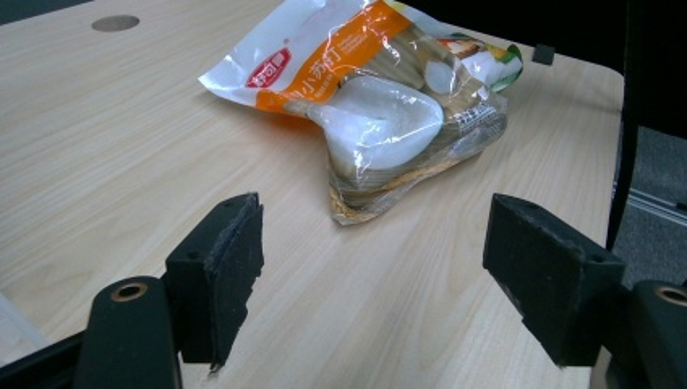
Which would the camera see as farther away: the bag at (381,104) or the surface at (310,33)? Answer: The surface at (310,33).
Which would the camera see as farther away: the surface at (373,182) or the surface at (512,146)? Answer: The surface at (512,146).
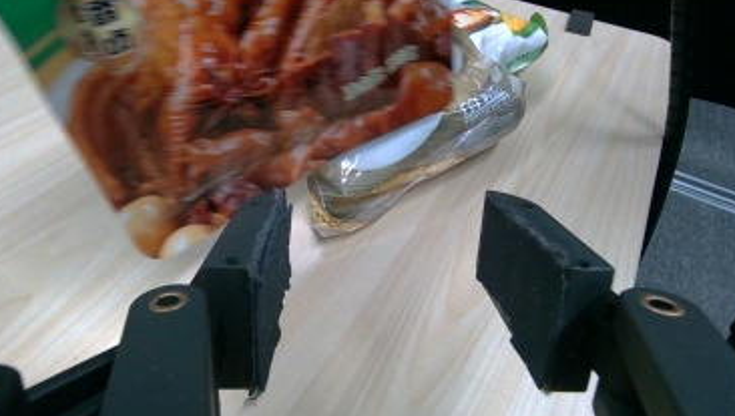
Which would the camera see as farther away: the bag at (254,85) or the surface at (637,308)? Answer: The bag at (254,85).
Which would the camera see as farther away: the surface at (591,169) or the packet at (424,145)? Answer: The surface at (591,169).
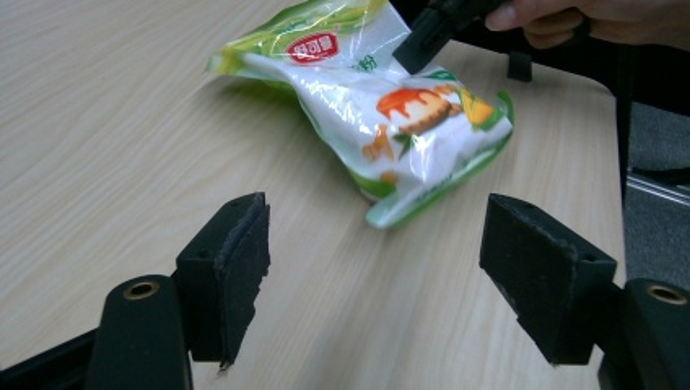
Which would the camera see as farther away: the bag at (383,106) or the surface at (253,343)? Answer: The bag at (383,106).
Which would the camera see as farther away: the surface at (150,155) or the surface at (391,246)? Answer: The surface at (150,155).
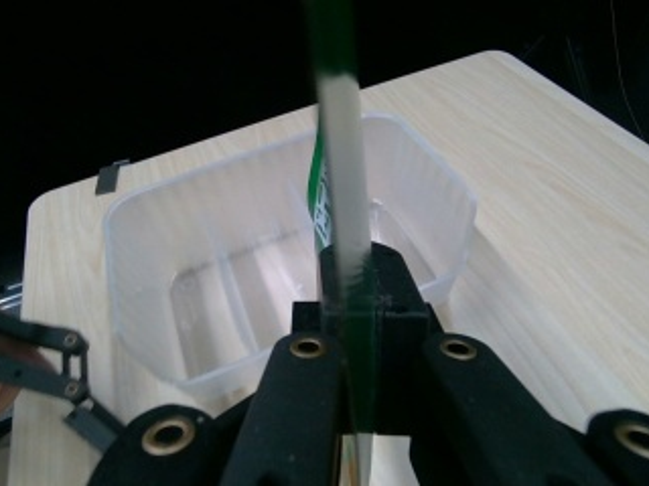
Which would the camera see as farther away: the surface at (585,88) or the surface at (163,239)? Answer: The surface at (585,88).
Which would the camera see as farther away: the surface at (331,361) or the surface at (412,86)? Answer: The surface at (412,86).
